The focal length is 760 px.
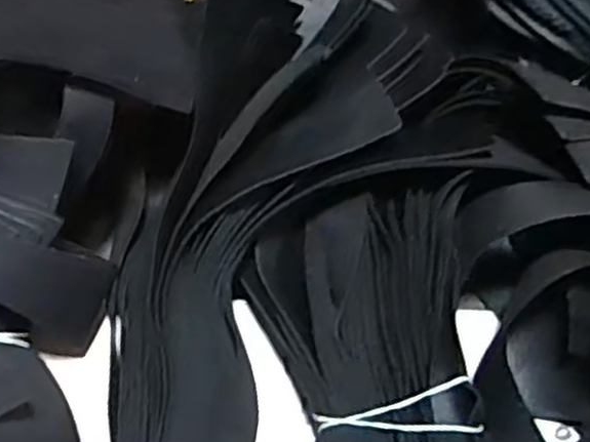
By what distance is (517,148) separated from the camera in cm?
46.7

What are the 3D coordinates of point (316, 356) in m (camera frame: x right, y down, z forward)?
(0.011, 0.078, 0.443)

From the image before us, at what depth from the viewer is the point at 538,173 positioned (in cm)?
45.3

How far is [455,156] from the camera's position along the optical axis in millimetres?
455

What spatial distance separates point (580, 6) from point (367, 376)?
9.31 inches

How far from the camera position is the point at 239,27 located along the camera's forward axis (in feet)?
1.50

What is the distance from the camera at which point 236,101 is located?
0.48 m

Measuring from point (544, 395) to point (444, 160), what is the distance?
16.3cm

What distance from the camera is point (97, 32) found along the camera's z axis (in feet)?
1.27

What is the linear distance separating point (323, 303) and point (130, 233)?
5.27 inches

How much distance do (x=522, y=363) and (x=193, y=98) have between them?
0.858 ft

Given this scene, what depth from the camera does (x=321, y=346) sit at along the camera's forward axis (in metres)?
0.44

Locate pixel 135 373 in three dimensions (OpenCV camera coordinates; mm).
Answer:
(-92, 88, 427)

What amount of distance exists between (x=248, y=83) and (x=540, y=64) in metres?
0.18

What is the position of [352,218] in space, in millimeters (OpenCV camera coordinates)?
(33, -1, 474)

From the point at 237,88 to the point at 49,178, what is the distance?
141 mm

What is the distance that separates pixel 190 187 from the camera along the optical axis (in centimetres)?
45.5

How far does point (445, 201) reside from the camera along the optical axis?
18.22 inches
